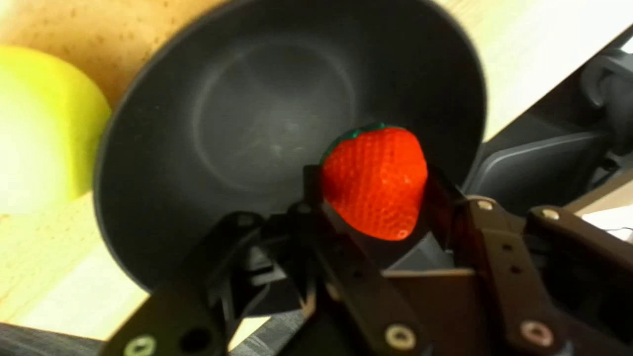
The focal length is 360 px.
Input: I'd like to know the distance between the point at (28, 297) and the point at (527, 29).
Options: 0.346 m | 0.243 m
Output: 0.346 m
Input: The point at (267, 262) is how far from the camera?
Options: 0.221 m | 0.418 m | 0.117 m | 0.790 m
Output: 0.117 m
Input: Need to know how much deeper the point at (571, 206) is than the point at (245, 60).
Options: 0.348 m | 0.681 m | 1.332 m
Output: 0.681 m
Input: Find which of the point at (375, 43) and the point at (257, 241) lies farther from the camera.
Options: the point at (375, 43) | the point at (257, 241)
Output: the point at (375, 43)
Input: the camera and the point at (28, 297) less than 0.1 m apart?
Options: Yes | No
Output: No
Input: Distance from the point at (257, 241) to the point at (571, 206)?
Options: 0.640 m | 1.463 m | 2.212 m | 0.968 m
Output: 0.968 m
